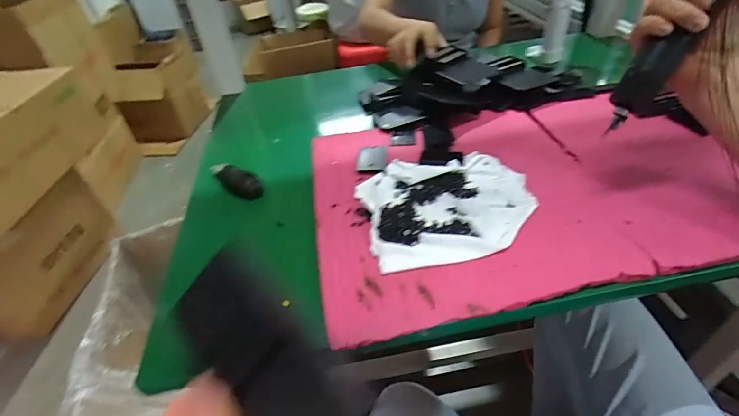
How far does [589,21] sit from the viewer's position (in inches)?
28.92

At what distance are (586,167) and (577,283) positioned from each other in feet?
0.584

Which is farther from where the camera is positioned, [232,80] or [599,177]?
[232,80]

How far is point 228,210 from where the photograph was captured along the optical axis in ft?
1.420

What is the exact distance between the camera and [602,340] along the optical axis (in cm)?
49.4

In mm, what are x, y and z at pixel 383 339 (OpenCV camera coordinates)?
(12, 109, 315)

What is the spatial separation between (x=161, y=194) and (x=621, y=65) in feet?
5.849

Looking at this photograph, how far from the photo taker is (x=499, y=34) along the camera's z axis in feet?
3.666

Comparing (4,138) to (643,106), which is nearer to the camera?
(643,106)

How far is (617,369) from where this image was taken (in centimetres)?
47.9

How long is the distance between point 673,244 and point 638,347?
0.196 metres

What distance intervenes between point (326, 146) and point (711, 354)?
2.263 feet

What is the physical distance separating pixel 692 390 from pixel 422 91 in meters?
0.488

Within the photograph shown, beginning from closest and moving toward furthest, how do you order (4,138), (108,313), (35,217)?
(108,313) < (4,138) < (35,217)

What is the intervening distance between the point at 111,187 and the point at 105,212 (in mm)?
134

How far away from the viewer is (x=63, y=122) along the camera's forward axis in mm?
1185

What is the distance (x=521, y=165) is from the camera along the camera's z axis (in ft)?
1.475

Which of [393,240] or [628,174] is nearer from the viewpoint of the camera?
[393,240]

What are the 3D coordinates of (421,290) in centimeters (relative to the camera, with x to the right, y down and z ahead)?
(4.7, 7.5, 34.1)

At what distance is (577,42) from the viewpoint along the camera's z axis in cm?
75.2

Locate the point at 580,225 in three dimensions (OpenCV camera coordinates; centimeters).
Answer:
(21.2, 1.7, 38.0)

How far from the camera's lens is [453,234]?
37.5 centimetres

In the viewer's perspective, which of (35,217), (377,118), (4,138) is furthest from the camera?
(35,217)
